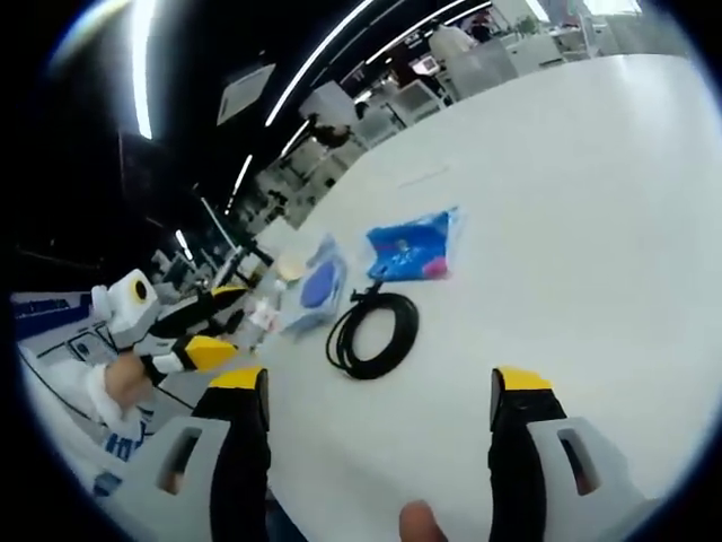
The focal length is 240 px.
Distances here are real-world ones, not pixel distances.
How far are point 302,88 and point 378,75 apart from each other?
6.538 feet

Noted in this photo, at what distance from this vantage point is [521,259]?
7.36 inches

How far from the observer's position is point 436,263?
0.823 feet

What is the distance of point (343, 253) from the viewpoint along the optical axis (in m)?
0.465

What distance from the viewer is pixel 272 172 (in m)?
4.510

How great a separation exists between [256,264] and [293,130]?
11.614 ft

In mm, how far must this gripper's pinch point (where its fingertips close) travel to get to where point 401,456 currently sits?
93

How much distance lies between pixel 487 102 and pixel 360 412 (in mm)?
803

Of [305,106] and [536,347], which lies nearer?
[536,347]

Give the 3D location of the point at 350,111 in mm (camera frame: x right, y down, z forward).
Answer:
(-487, -3191, 4222)

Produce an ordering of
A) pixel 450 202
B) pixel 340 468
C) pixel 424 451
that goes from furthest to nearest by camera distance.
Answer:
pixel 450 202 > pixel 340 468 > pixel 424 451

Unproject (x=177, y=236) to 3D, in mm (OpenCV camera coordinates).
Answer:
(-3755, -539, 3414)

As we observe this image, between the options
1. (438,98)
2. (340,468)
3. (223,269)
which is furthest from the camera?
(438,98)

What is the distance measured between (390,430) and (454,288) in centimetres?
14.4

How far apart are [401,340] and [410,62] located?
325.9 centimetres

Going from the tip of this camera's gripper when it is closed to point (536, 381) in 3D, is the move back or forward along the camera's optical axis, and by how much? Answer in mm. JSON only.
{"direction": "back", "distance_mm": 56}

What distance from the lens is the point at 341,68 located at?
12.086ft

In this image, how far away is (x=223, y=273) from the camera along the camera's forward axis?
2.475ft

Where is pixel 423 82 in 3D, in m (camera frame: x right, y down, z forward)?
(0.530, -1.930, 1.961)

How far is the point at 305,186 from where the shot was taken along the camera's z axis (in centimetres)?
456.9

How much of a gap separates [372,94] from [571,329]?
12.648 feet

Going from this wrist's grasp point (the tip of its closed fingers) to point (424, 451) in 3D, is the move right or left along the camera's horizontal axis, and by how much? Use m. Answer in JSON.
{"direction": "right", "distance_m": 0.026}

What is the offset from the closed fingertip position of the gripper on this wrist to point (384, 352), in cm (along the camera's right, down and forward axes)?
(-0.1, 2.8, 8.7)

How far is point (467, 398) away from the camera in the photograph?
0.143 metres

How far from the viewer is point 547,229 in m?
0.182

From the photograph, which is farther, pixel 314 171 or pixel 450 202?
pixel 314 171
